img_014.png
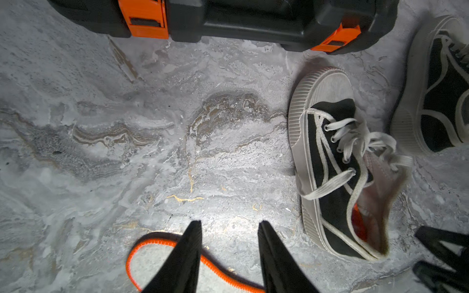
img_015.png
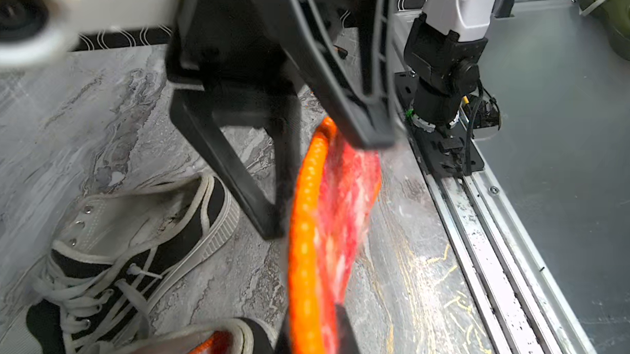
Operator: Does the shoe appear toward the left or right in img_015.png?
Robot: left
